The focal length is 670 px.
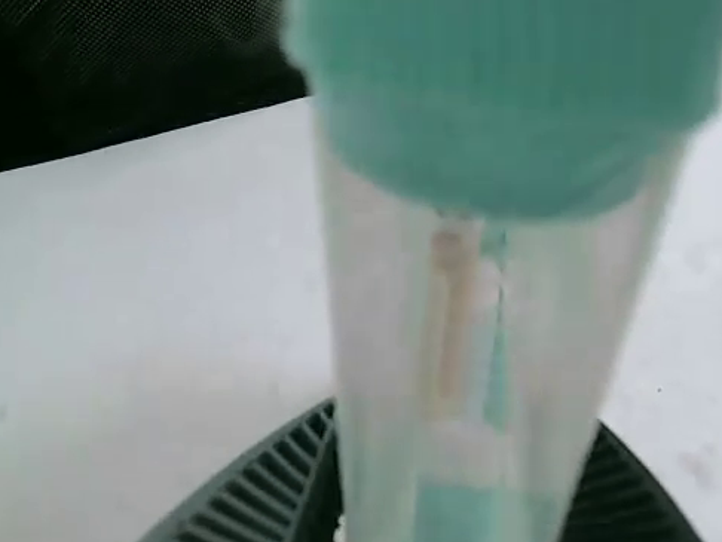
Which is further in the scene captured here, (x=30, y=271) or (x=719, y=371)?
(x=30, y=271)

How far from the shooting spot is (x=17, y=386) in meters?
0.289

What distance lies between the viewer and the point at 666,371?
0.244 m

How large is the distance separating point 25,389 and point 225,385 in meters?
0.086

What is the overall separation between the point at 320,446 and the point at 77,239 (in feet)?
0.933

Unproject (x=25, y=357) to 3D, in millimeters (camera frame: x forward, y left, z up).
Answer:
(301, 145, -37)

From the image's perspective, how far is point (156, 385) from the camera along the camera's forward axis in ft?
0.910

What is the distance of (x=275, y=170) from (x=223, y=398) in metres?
0.153

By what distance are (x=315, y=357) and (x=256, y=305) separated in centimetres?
4.4

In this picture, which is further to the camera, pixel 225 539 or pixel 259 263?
pixel 259 263

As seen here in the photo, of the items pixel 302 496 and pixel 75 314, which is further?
pixel 75 314

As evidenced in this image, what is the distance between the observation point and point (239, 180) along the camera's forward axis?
37.5 cm

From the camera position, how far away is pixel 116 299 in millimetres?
319

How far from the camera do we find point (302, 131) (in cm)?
40.3

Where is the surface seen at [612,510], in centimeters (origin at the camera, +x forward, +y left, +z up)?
(9.3, -3.6, -3.4)

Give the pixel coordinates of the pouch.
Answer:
(495, 364)

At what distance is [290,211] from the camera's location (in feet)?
1.143

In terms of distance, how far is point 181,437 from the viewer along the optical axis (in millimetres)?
257
